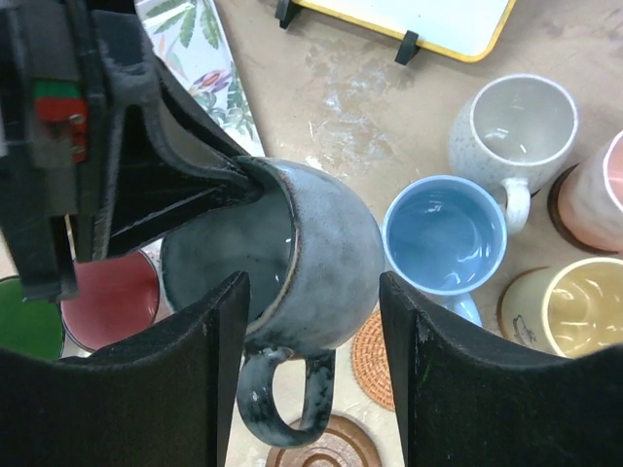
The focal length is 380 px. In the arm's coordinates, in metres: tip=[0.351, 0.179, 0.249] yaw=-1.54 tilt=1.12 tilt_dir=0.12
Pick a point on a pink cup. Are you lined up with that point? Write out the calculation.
Pink cup: at (599, 195)
Going straight down, the gripper lands at: (315, 279)
Gap right in the picture ≈ 0.182 m
Gap up in the picture ≈ 0.072 m
Picture right, in the arm's axes = (cos(yaw), sin(yaw)) = (cos(-1.54), sin(-1.54)) = (0.031, -1.000)
Picture up, in the arm's axes = (-sin(yaw), cos(yaw)) = (1.000, 0.031)
Move = gap right × picture right + gap up × picture up = 0.182 × (0.031, -1.000) + 0.072 × (1.000, 0.031) = (0.078, -0.180) m
Target = tip + move = (0.351, 0.179) + (0.078, -0.180) = (0.429, -0.001) m
Length of the move = √(0.078² + (-0.180)²) = 0.196 m
Lined up (within 0.02 m)? 0.196 ≥ 0.02, so no
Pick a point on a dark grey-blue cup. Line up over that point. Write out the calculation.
Dark grey-blue cup: at (321, 263)
Going straight down, the gripper lands at: (315, 279)
Gap right in the picture ≈ 0.003 m
Gap up in the picture ≈ 0.005 m
Picture right, in the arm's axes = (cos(yaw), sin(yaw)) = (cos(-1.54), sin(-1.54)) = (0.031, -1.000)
Picture up, in the arm's axes = (-sin(yaw), cos(yaw)) = (1.000, 0.031)
Move = gap right × picture right + gap up × picture up = 0.003 × (0.031, -1.000) + 0.005 × (1.000, 0.031) = (0.005, -0.003) m
Target = tip + move = (0.351, 0.179) + (0.005, -0.003) = (0.356, 0.176) m
Length of the move = √(0.005² + (-0.003)²) = 0.006 m
Lined up before moving (within 0.02 m)? 0.006 < 0.02, so yes
